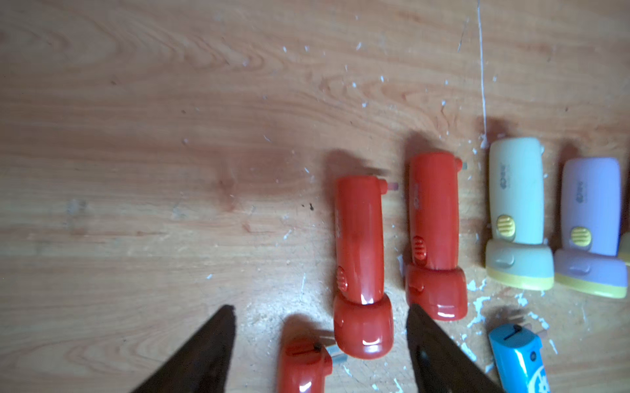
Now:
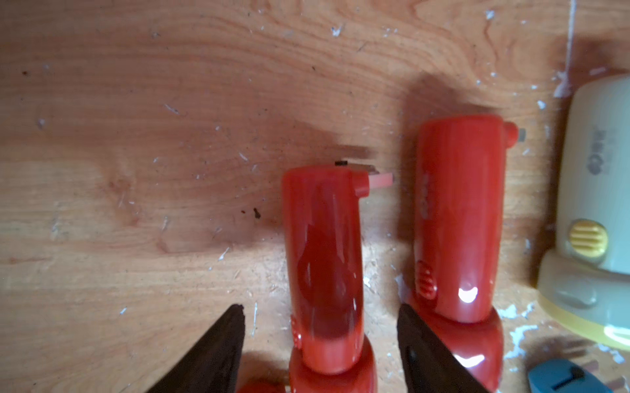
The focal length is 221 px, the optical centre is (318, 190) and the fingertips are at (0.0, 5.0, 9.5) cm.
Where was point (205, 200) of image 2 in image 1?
[279, 197]
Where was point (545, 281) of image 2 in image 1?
[488, 257]
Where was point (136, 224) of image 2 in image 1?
[232, 211]
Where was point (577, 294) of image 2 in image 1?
[504, 259]
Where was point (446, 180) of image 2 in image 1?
[427, 186]
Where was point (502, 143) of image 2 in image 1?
[455, 169]
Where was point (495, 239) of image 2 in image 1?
[456, 223]
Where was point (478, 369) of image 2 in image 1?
[451, 300]
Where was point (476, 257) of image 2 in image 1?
[446, 230]
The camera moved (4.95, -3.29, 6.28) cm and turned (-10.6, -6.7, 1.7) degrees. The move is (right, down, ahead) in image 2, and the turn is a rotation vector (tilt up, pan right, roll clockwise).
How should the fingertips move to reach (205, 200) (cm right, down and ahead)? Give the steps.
Same point in image 1: (279, 197)
Lens distortion: small
Corrected for the turn = (279, 197) rotated by (10.6, 6.7, -1.7) degrees = (305, 157)
Disparity in x = 305 - 205 = 100 px
Pixels from centre = 305 - 318 = -13 px
Depth = (focal length * move right - pixels from centre * move ahead) / disparity = (221 * 4.95 - (-13) * 6.28) / 100 = (1093.95 - (-81.64)) / 100 = 1175.59 / 100 = 11.8 cm
Right of the camera = (x - centre x) * depth / focal length = (205 - 318) * 11.8 / 221 = -6.0 cm
Down from the camera = (y - centre y) * depth / focal length = (200 - 190) * 11.8 / 221 = 0.5 cm
From the fingertips = (right, down, depth) - fingertips = (-6.0, 0.5, 11.8) - (0.0, 5.0, 9.5) = (-6.0, -4.5, 2.3) cm
Would the fingertips close on that exact spot? no
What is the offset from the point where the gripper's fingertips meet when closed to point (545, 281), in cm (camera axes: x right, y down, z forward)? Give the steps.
Same point in image 1: (488, 257)
Lens distortion: small
Corrected for the turn = (488, 257) rotated by (10.6, 6.7, -1.7) degrees = (527, 213)
Disparity in y = 213 - 281 = -68 px
Pixels from centre = 213 - 190 = 23 px
Depth = (focal length * move down - pixels from centre * move ahead) / disparity = (221 * (-3.29) - 23 * 6.28) / (-68) = (-727.09 - 144.44) / (-68) = -871.53 / (-68) = 12.8 cm
Right of the camera ≈ 13.2 cm
Down from the camera ≈ 5.0 cm
From the fingertips = (right, down, depth) - fingertips = (13.2, 5.0, 12.8) - (0.0, 5.0, 9.5) = (13.2, 0.0, 3.3) cm
Would the fingertips close on that exact spot? no
